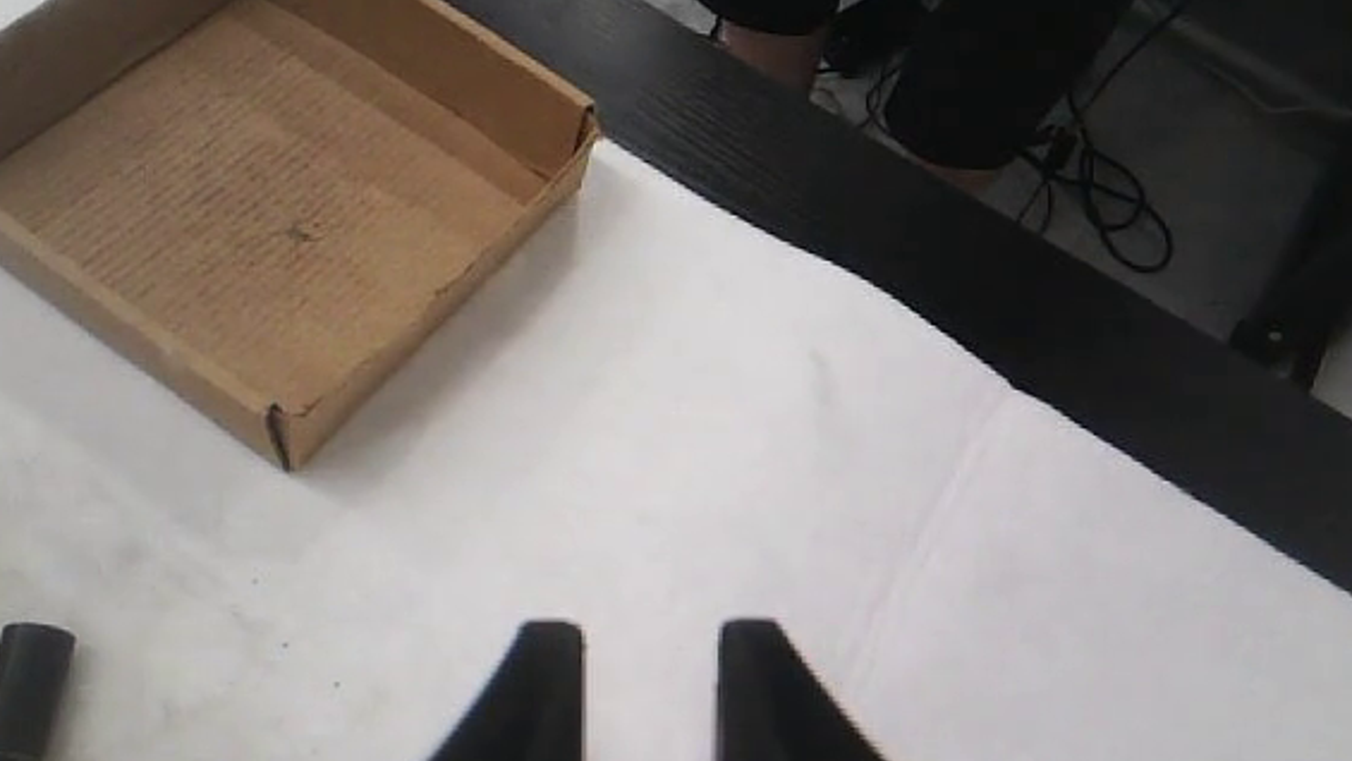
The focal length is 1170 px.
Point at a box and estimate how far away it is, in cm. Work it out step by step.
Location: (247, 151)
Opposite edges: (49, 2), (459, 302)
Span in pixels = √((459 - 49)² + (302 - 2)²) = 508 px
True span ≈ 16.7 cm
Depth = focal length × true span / span in pixels = 1170 × 16.7 / 508 = 38.5 cm
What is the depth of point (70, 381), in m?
0.36
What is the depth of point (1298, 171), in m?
1.57
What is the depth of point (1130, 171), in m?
1.53
